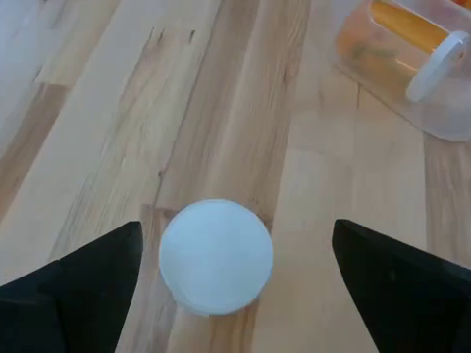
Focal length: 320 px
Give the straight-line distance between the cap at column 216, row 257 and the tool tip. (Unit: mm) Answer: 22 mm
